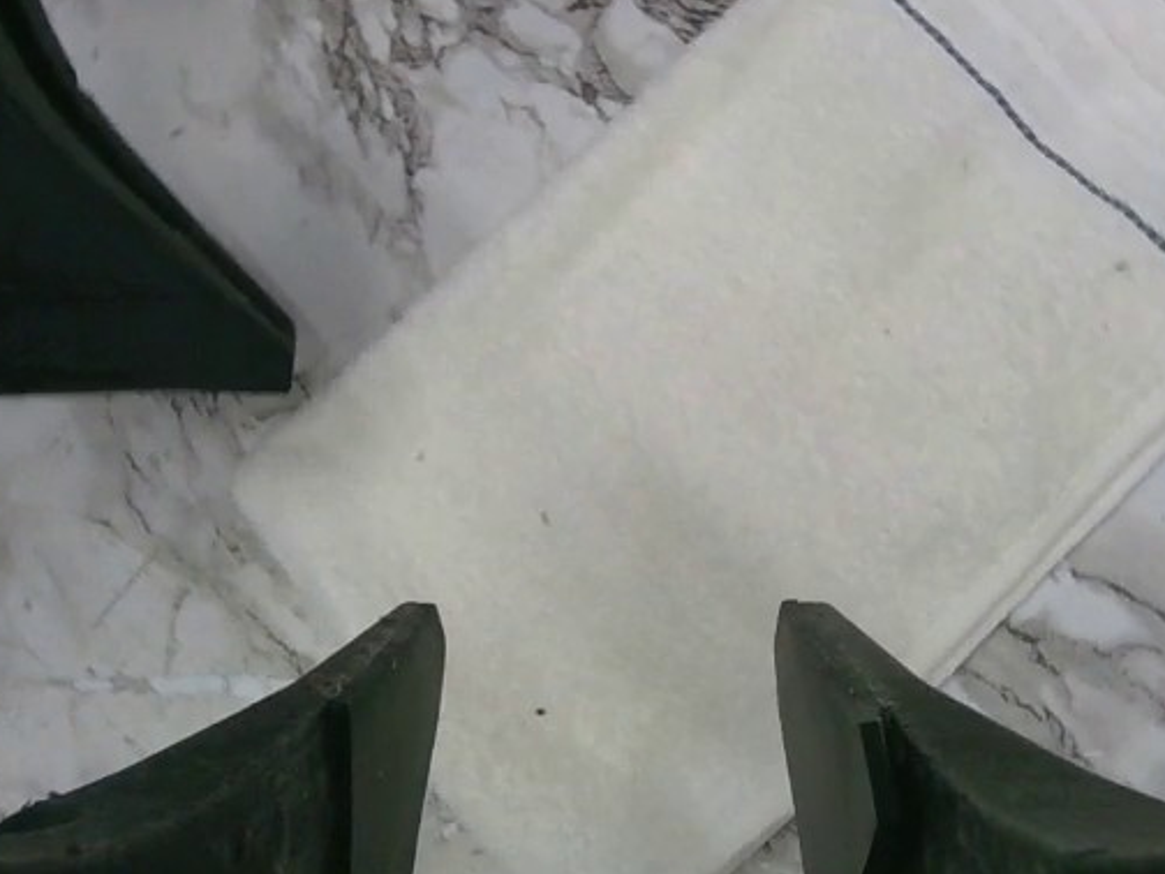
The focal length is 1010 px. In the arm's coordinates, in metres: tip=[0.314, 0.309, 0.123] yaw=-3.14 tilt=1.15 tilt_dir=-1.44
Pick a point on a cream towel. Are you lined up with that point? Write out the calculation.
Cream towel: at (835, 341)
Where the gripper would land if lowered straight down: (743, 674)
Offset right in the image ~ 0.027 m
Offset up in the image ~ 0.086 m
Image right, in the arm's axes = (cos(yaw), sin(yaw)) = (cos(-3.14), sin(-3.14)) = (-1.000, -0.002)
Image up, in the arm's axes = (-sin(yaw), cos(yaw)) = (0.002, -1.000)
Move = offset right * image right + offset up * image up = 0.027 * (-1.000, -0.002) + 0.086 * (0.002, -1.000) = (-0.027, -0.086) m
New position = tip + move = (0.314, 0.309) + (-0.027, -0.086) = (0.287, 0.223) m
Distance to move = sqrt((-0.027)**2 + (-0.086)**2) = 0.090 m
Lined up (within 0.02 m)? 0.090 >= 0.02, so no
